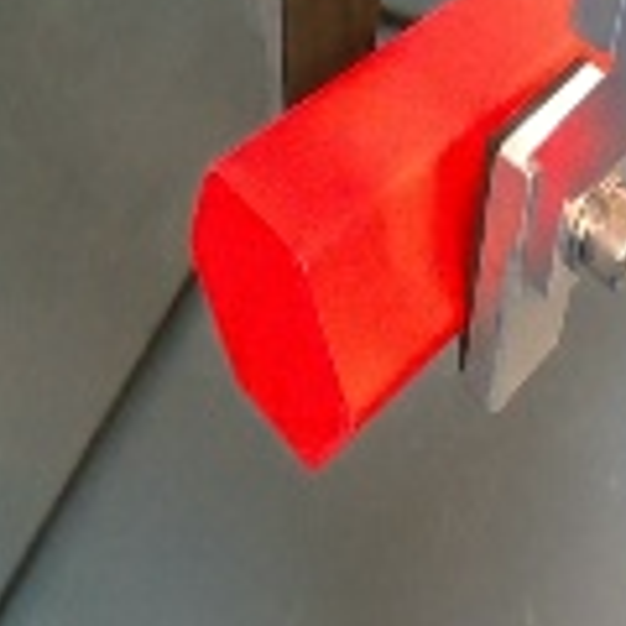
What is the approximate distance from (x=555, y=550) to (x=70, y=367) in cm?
14.5

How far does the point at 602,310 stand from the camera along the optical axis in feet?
0.89

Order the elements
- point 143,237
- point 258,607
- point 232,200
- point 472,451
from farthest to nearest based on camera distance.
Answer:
point 143,237
point 472,451
point 258,607
point 232,200

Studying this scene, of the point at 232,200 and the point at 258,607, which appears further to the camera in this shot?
the point at 258,607

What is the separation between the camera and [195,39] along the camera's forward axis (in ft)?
0.96

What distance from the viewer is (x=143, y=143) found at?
270 mm

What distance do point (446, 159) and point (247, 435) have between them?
0.13 meters

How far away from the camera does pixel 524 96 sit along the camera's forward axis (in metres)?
0.14

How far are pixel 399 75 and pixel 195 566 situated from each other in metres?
0.13

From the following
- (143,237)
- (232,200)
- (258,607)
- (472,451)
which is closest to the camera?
(232,200)

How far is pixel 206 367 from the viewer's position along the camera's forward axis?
263 mm

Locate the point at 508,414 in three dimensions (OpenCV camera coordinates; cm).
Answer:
(6.1, 2.4, 25.0)

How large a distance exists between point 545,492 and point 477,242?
4.57 inches

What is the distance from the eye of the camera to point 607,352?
261 millimetres

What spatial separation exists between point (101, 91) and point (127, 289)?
0.154 feet

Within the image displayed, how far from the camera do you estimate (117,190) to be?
261 mm

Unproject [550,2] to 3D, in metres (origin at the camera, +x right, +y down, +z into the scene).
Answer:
(0.044, -0.043, 0.154)

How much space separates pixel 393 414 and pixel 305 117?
5.02 inches

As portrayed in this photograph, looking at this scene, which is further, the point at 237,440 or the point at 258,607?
the point at 237,440

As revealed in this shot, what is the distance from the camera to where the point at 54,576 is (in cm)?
22.7

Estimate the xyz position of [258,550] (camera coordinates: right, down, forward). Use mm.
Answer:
(-15, 51, 229)

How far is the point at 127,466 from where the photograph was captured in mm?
245
